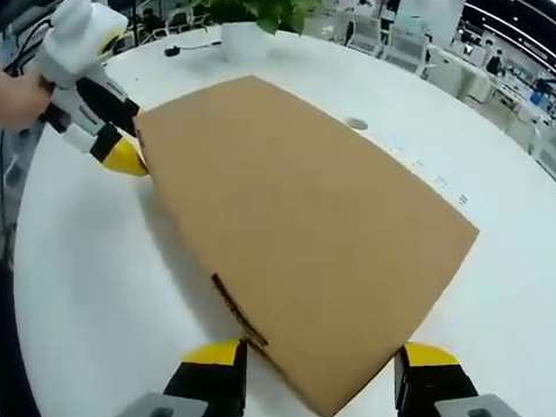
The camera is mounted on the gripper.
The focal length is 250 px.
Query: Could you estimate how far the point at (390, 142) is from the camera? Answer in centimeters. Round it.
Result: About 36cm.
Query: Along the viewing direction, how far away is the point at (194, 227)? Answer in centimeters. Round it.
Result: About 13cm.
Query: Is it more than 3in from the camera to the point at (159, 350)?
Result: Yes.
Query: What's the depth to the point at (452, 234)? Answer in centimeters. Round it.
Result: About 12cm.
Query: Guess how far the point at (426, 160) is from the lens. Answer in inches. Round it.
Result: About 13in.
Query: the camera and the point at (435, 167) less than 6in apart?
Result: No.
